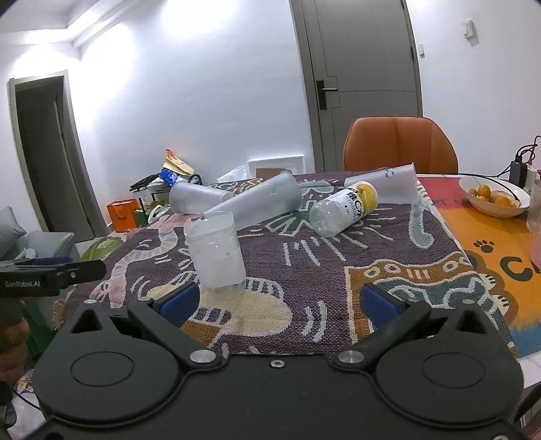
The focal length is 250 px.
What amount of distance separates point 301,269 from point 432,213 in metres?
0.264

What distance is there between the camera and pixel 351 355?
5.6cm

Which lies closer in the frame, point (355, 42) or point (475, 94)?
point (475, 94)

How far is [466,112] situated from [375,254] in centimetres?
119.1

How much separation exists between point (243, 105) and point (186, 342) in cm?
199.5

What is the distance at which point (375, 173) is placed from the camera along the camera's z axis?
0.472m

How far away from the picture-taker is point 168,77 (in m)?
1.753

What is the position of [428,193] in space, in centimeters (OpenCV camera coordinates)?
(37.2, -7.4, 53.9)

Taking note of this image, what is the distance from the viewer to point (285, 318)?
0.274 m

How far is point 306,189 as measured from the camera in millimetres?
620

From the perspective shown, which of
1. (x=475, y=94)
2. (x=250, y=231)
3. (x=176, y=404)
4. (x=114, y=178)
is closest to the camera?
(x=176, y=404)

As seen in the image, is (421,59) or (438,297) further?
(421,59)

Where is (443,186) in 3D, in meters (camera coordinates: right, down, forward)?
(0.446, -0.100, 0.566)

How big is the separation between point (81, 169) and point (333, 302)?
116.82 inches

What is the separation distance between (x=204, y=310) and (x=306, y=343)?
13.8 cm

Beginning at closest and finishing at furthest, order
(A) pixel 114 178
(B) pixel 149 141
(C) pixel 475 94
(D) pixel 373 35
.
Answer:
(C) pixel 475 94
(D) pixel 373 35
(B) pixel 149 141
(A) pixel 114 178

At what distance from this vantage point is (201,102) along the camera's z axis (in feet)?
6.006

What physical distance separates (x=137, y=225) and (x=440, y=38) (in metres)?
3.022

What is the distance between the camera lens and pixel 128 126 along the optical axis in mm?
2018

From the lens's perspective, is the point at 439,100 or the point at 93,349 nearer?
the point at 93,349

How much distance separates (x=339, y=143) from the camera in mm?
1810

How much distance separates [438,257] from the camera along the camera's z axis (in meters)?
0.305

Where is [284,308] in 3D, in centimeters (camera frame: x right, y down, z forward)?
(0.9, 10.1, 28.7)
